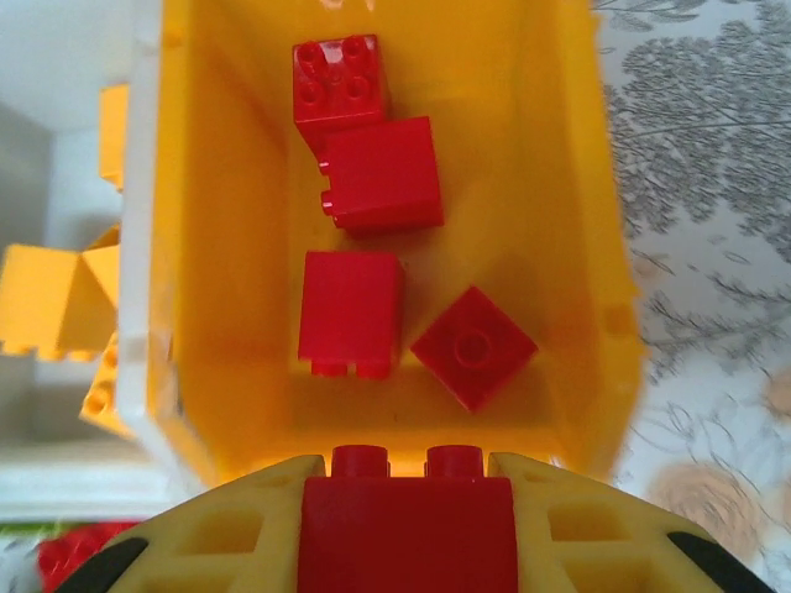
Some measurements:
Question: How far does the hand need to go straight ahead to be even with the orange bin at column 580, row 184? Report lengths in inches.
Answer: 1.9 in along the approach axis.

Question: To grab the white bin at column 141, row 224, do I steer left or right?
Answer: From what I can see, left.

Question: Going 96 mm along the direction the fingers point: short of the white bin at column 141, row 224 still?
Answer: nope

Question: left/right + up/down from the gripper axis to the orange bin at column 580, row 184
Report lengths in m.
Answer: Move 0.043 m to the right and 0.047 m up.

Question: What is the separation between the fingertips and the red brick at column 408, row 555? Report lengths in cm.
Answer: About 3.1 cm from the red brick at column 408, row 555.

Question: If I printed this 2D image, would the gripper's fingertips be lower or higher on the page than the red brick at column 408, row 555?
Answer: The gripper's fingertips are higher in the 2D image.

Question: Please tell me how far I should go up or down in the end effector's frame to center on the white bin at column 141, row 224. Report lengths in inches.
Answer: The up/down move of the end effector in its own frame that lines it up with the white bin at column 141, row 224 is 1.3 in up.

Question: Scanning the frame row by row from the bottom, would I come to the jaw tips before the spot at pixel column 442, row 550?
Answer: Nope.

